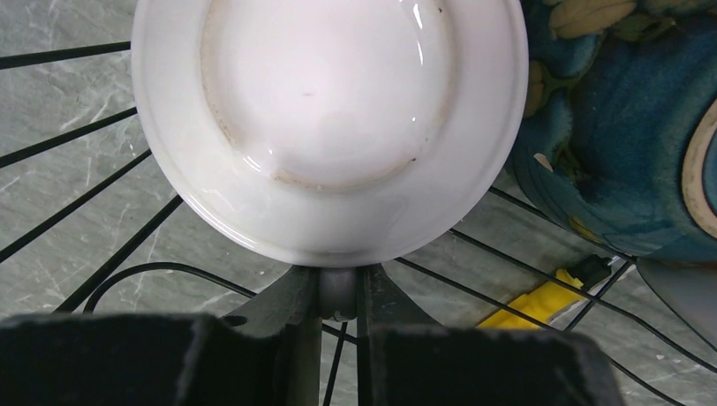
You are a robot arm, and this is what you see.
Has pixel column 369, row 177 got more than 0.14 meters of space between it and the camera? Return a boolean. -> false
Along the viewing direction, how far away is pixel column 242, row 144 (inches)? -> 4.0 inches
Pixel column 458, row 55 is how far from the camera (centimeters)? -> 9.7 centimeters
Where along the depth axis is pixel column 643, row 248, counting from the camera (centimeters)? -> 12.0 centimeters
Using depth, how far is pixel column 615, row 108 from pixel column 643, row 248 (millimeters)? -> 50 millimeters
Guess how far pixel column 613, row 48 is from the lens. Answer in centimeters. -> 9.9 centimeters
